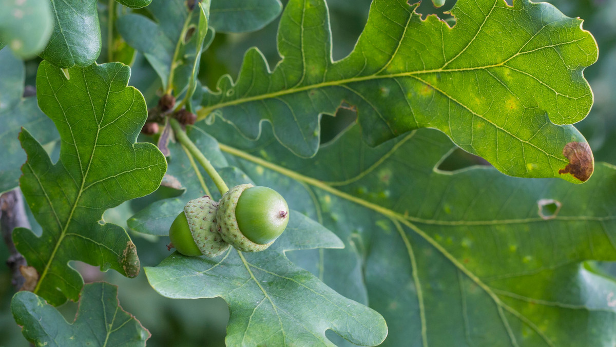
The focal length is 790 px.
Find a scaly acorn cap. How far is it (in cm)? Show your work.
Pixel: (231, 222)
Endpoints: (225, 193), (244, 251)
Apparent span = sqrt((244 - 225)^2 + (251 - 193)^2) = 61 px
True span ≈ 1.5 cm
Depth = focal length * true span / apparent span = 790 * 1.5 / 61 = 19.4 cm
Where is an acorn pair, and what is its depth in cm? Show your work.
Pixel: (230, 221)
Endpoints: (170, 236), (288, 208)
Apparent span = sqrt((288 - 170)^2 + (236 - 208)^2) = 121 px
True span ≈ 3.0 cm
Depth = focal length * true span / apparent span = 790 * 3.0 / 121 = 19.6 cm
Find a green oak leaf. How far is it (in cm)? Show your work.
Pixel: (85, 174)
Endpoints: (62, 302), (101, 65)
Apparent span = sqrt((101 - 62)^2 + (302 - 65)^2) = 240 px
True span ≈ 6.1 cm
Depth = focal length * true span / apparent span = 790 * 6.1 / 240 = 20.1 cm
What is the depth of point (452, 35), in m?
0.213
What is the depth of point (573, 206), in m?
0.262
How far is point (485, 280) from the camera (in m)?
0.274
